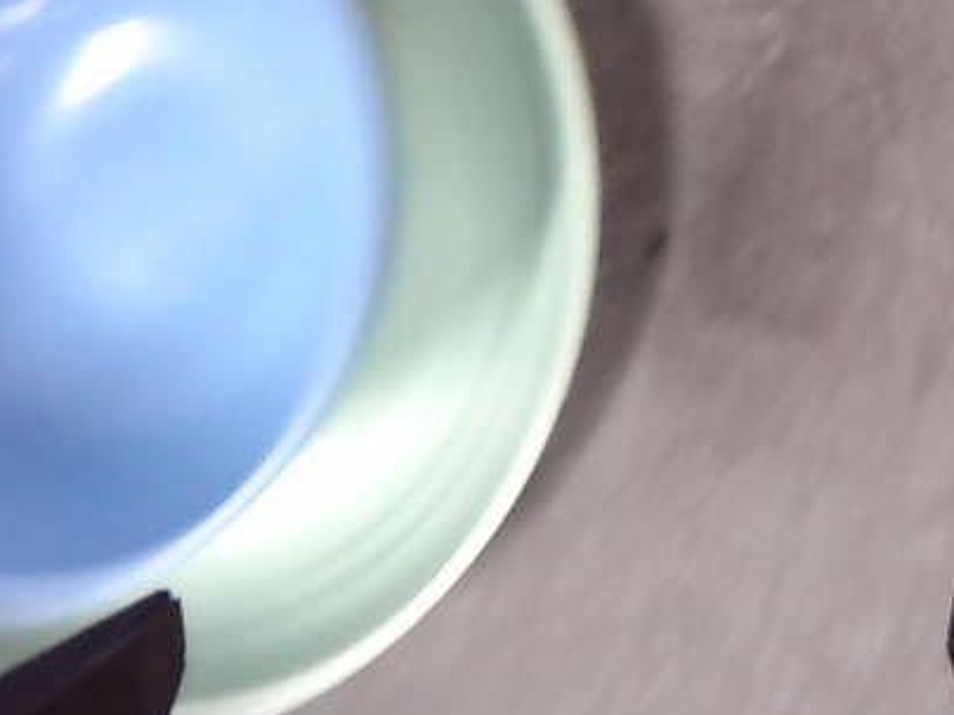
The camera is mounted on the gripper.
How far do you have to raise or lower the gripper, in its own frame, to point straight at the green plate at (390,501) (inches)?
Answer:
You'd move 1.4in down.
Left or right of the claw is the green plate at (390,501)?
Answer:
Should be left.
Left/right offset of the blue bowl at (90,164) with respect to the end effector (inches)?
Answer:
Roughly 4.2in left.
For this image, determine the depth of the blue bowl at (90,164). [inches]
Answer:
It's about 9.4in away.
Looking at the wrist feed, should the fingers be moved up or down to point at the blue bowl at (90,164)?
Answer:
Looks like up.
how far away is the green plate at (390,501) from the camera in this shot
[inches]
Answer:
The green plate at (390,501) sits about 8.8in away.
